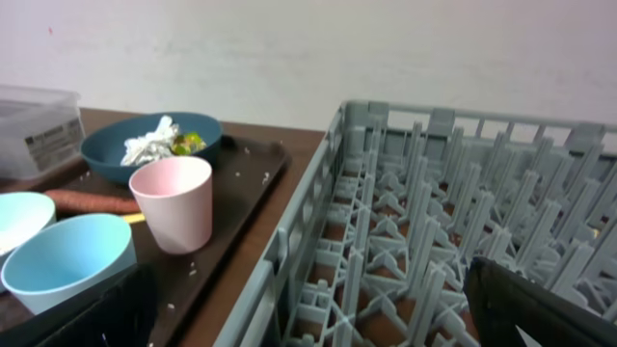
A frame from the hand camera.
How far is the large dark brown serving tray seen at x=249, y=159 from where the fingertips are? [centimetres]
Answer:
43.5 centimetres
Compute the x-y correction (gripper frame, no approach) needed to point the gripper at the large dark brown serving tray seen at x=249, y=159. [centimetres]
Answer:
left: 9.6 centimetres, down: 12.4 centimetres
